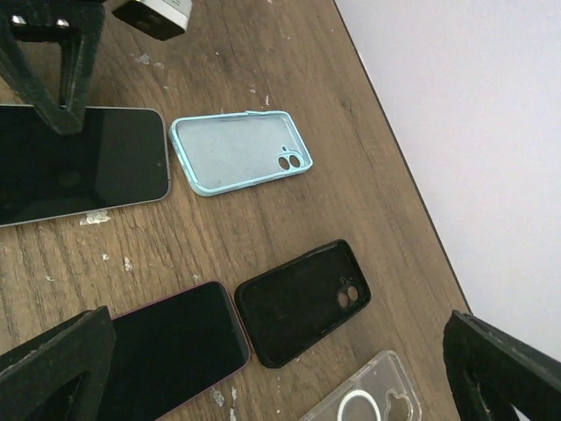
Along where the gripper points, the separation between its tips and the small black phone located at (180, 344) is 10.6 centimetres.
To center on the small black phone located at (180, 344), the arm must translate left.
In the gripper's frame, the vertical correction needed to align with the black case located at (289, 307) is 14.0 centimetres down.
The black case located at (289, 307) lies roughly 22.2 centimetres from the fingertips.
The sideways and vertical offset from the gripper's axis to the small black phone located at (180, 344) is 7.3 centimetres to the left and 11.7 centimetres down.
